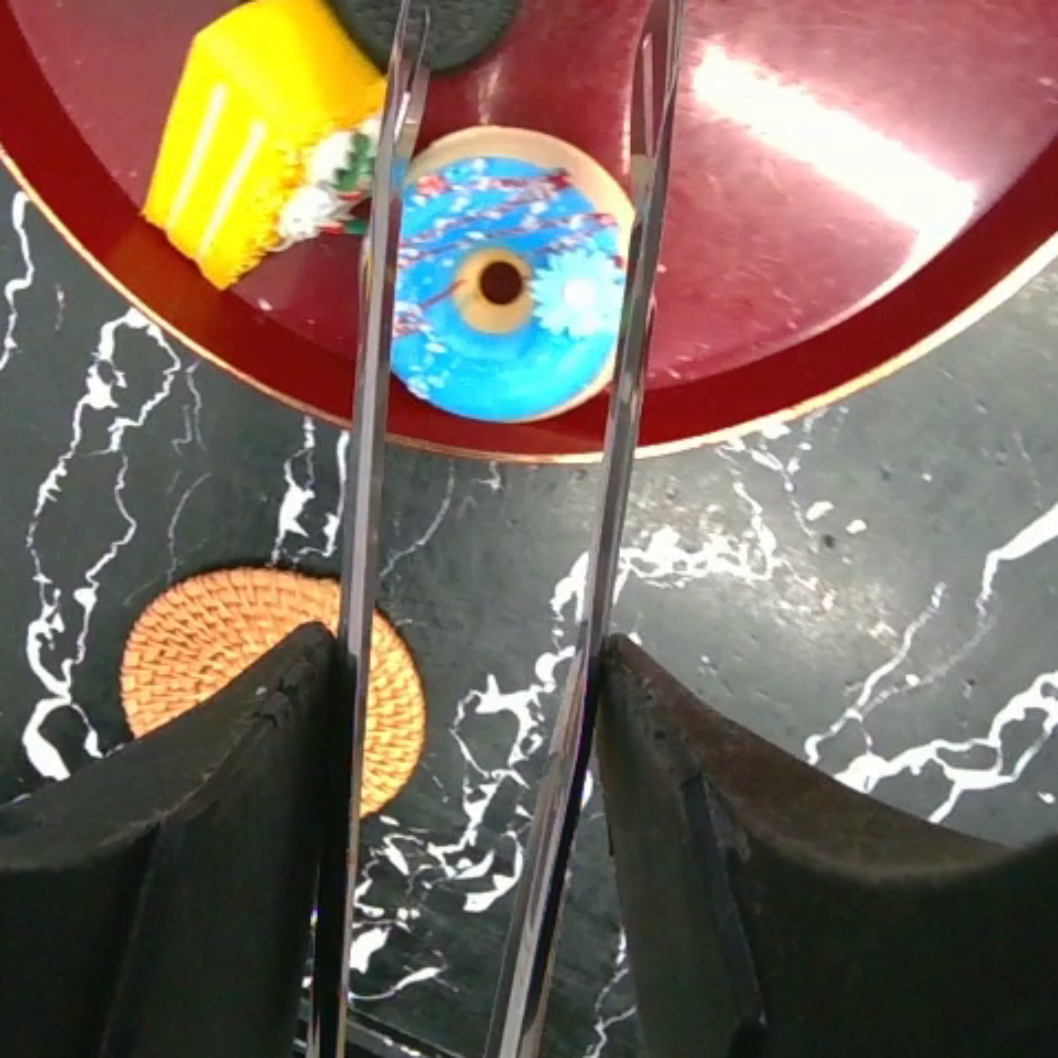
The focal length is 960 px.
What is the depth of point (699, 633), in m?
0.283
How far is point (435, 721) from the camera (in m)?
0.307
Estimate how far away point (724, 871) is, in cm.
7.2
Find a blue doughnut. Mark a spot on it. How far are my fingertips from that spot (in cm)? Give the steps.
Where the fingertips would meet: pixel (463, 652), depth ≈ 14.9 cm
Blue doughnut: pixel (499, 203), depth ≈ 20.8 cm
Forward = object depth − fingertip depth = 20.8 − 14.9 = 5.9 cm
Right of the fingertips ≈ 0.7 cm
Down from the fingertips ≈ -9.1 cm
Total distance = √(forward² + right² + down²) = √(5.9² + 0.7² + (-9.1)²) = 10.9 cm
